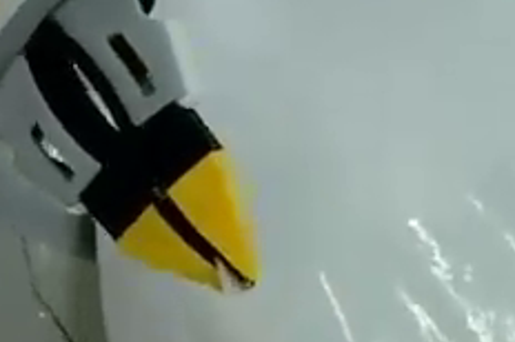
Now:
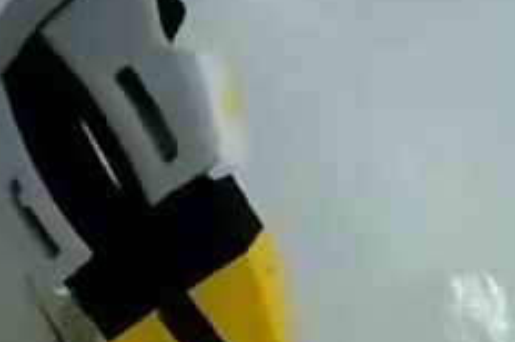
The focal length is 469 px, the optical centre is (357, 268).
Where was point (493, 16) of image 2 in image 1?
out of view
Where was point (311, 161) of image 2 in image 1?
[276, 138]
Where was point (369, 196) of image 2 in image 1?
[331, 159]
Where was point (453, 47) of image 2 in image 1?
[403, 25]
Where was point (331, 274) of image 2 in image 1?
[300, 228]
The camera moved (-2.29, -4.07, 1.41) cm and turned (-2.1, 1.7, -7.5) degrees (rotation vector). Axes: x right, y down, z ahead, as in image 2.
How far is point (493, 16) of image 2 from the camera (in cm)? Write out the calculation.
In image 1: out of view, so can't triangulate
Depth ≈ 42.0 cm
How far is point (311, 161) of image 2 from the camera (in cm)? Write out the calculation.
In image 1: (276, 138)
Lens distortion: too large to triangulate
Depth ≈ 30.0 cm
